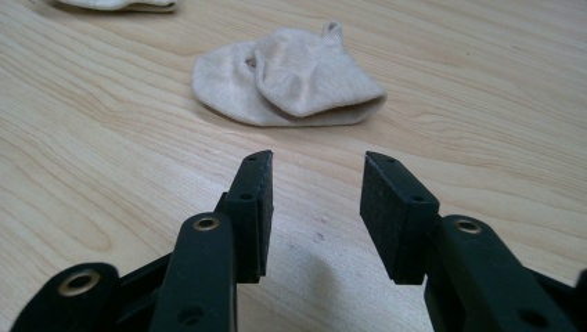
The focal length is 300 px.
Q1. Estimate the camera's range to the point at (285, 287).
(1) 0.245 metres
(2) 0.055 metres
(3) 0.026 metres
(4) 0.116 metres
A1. 4

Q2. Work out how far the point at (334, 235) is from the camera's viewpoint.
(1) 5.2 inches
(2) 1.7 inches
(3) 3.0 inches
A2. 1

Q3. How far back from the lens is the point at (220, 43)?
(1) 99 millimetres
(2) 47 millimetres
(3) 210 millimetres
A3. 3

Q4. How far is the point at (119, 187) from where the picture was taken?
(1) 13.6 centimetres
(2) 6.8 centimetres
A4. 1

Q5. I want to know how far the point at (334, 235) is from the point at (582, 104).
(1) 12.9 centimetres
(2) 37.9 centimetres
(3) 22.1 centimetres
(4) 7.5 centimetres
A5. 3

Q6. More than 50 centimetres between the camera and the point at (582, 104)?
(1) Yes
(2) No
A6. 2

